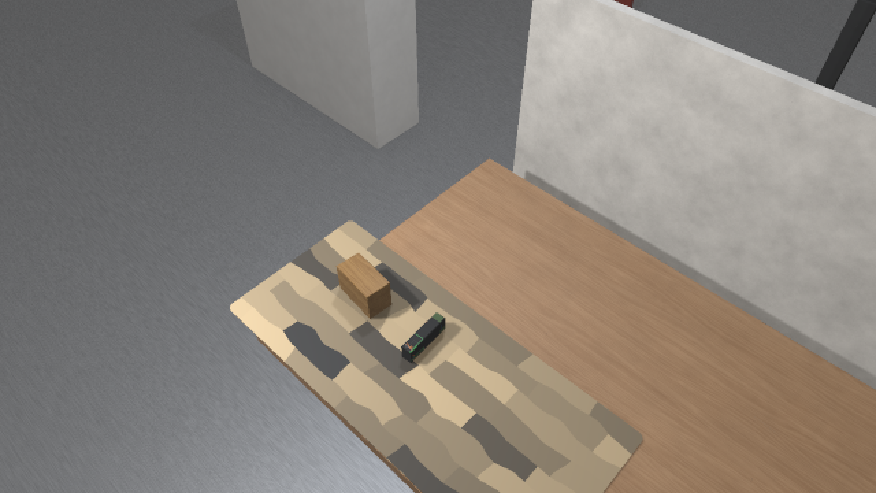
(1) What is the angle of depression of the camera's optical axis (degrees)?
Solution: roughly 49°
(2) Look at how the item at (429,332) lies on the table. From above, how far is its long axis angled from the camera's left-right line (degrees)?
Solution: roughly 50°
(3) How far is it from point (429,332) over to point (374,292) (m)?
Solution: roughly 0.106 metres
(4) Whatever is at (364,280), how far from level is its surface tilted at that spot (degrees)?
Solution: roughly 0°
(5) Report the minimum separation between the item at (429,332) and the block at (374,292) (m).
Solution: roughly 0.079 metres
